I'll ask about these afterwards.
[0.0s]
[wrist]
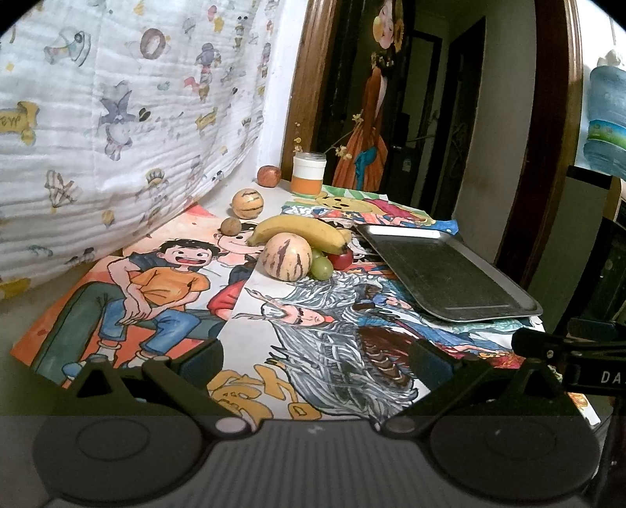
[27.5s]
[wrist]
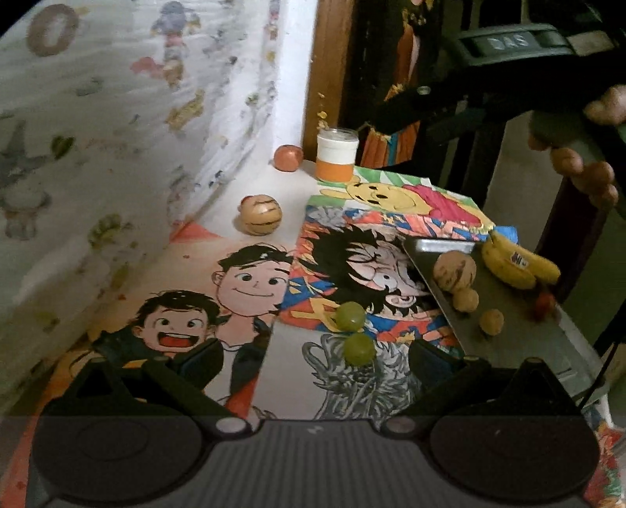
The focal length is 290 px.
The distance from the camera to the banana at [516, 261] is 34.8 cm.
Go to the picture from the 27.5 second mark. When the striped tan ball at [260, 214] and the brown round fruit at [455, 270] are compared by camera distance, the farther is the striped tan ball.
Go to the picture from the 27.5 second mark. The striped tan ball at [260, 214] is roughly 5.6 cm across.
